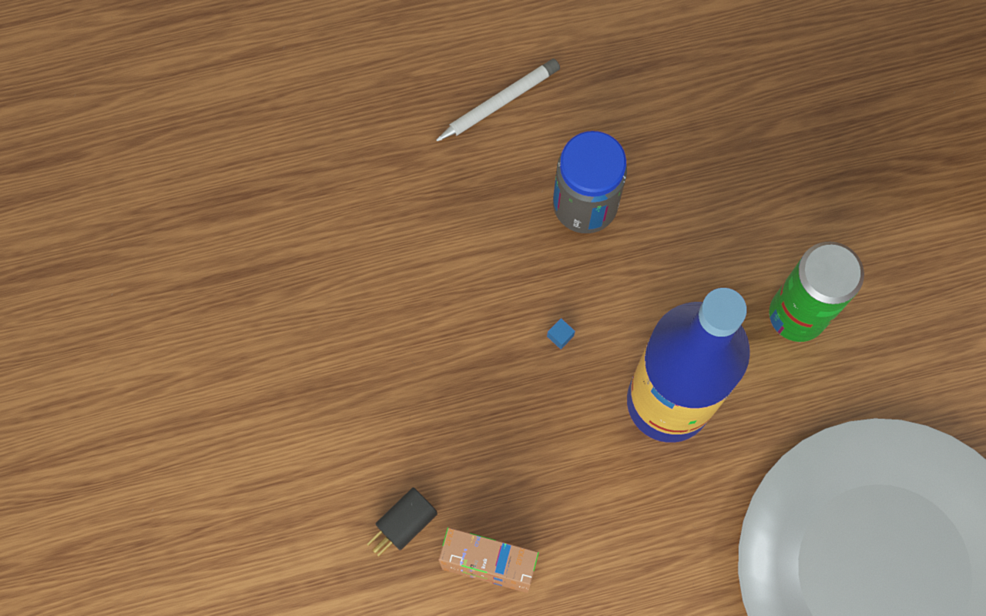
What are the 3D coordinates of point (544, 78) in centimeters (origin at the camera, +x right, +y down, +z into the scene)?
(4.9, -21.7, 130.5)

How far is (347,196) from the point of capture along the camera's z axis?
1278 mm

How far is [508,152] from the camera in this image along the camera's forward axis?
1.290m

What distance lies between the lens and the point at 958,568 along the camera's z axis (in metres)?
1.182

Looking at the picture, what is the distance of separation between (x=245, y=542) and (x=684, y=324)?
1.451ft

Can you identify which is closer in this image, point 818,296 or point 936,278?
point 818,296

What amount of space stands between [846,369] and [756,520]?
16.6 cm

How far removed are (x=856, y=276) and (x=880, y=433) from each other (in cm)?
16.3

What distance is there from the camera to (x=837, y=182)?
4.206 ft

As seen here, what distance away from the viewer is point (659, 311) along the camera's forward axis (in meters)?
1.248

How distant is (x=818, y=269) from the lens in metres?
1.119

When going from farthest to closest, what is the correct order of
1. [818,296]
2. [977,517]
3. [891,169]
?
[891,169]
[977,517]
[818,296]

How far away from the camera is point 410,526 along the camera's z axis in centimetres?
116.6

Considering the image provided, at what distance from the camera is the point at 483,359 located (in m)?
1.236

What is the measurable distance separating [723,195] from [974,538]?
1.227 feet

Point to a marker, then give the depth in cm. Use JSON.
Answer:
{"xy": [501, 98], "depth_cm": 129.2}

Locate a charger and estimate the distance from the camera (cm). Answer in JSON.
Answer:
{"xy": [404, 520], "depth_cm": 116.7}

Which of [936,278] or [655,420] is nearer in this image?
[655,420]

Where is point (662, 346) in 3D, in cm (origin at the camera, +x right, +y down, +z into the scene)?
(12.6, 2.9, 103.0)
